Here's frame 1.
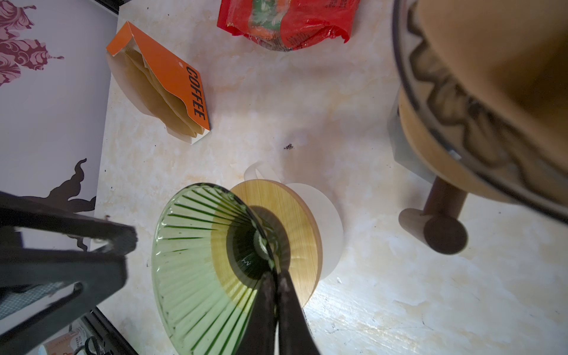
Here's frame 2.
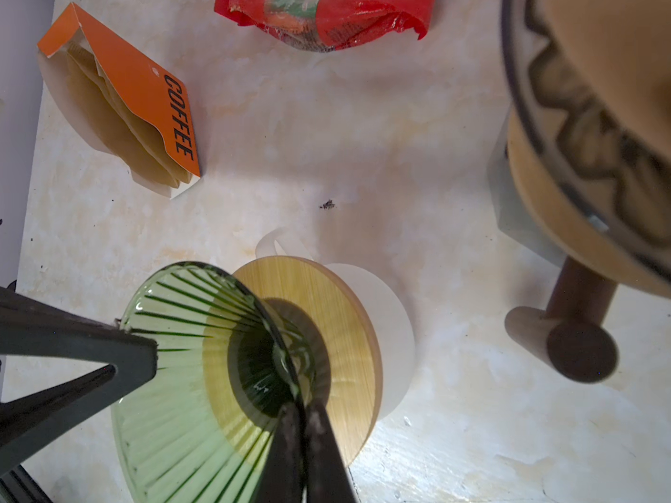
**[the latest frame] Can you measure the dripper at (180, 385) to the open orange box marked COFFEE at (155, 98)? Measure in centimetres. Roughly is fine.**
25

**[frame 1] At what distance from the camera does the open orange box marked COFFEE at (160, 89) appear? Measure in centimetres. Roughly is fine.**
27

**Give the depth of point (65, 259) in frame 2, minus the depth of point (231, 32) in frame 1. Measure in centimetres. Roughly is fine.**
12

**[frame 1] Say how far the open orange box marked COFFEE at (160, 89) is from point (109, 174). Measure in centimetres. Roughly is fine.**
35

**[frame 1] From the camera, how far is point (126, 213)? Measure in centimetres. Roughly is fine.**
44

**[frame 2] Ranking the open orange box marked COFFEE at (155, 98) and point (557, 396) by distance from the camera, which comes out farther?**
open orange box marked COFFEE at (155, 98)

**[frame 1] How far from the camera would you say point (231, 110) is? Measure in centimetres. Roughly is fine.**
30

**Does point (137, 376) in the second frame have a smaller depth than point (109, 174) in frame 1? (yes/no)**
yes

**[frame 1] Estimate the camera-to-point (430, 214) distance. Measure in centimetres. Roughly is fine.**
12

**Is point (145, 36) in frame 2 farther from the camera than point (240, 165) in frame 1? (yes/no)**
yes

